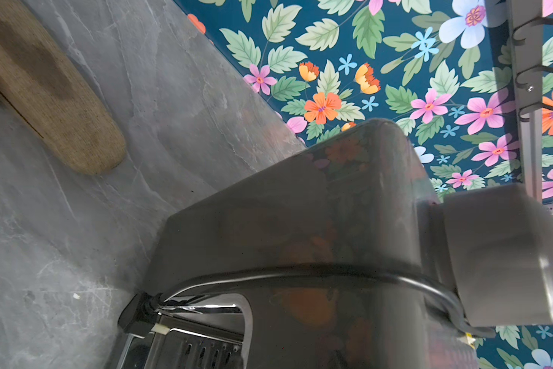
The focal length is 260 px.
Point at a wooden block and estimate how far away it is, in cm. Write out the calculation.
Location: (18, 58)
Opposite edges: (2, 99), (59, 48)
Size in the image = √((59 - 2)² + (99 - 48)²) = 76 px
Physical size ≈ 6.3 cm
Depth = focal length · physical size / size in the image = 260 · 6.3 / 76 = 21.6 cm
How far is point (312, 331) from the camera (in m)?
0.113
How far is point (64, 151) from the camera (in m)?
0.222
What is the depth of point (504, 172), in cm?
63.4
